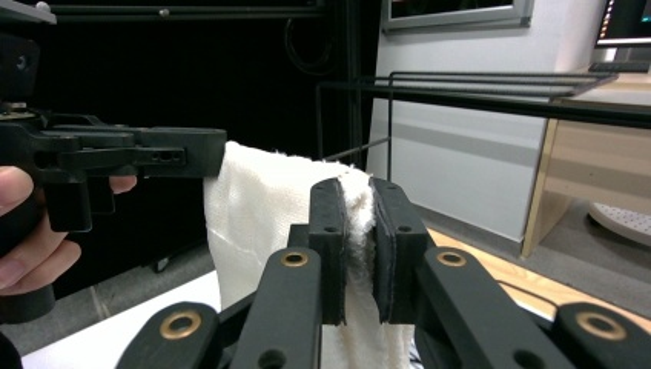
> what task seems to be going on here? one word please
folding
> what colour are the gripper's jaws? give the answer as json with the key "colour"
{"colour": "black"}
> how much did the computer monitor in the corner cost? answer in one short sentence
i can't tell its price from a photo.
> I'd like the distance from the camera to the cloth near column 261, row 223.
Roughly 15.8 centimeters.
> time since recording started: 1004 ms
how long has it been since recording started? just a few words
1004 ms
